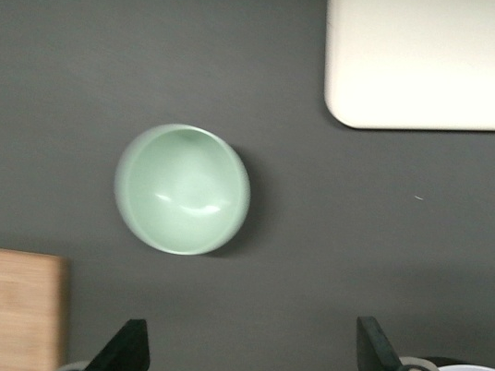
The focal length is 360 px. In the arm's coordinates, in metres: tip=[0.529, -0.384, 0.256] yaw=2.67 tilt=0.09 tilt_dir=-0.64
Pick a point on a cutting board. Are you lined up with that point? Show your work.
Cutting board: at (21, 285)
Going straight down, the gripper lands at: (286, 242)
Error right in the image ≈ -0.332 m
Error up in the image ≈ -0.051 m
Image right, in the arm's axes = (cos(yaw), sin(yaw)) = (cos(2.67), sin(2.67)) = (-0.891, 0.454)
Image up, in the arm's axes = (-sin(yaw), cos(yaw)) = (-0.454, -0.891)
Move = error right × image right + error up × image up = -0.332 × (-0.891, 0.454) + (-0.051) × (-0.454, -0.891) = (0.319, -0.105) m
New position = tip + move = (0.529, -0.384) + (0.319, -0.105) = (0.848, -0.489) m
Length of the move = √(0.319² + (-0.105)²) = 0.336 m
Lined up (within 0.02 m)? 0.336 ≥ 0.02, so no
